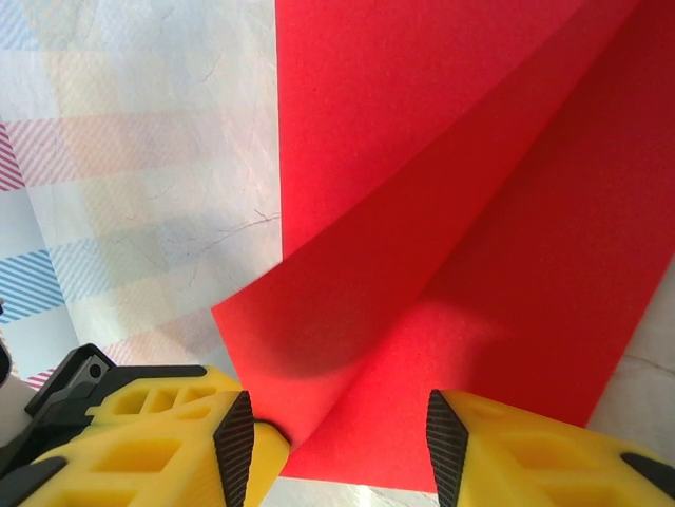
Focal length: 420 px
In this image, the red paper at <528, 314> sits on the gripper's right.
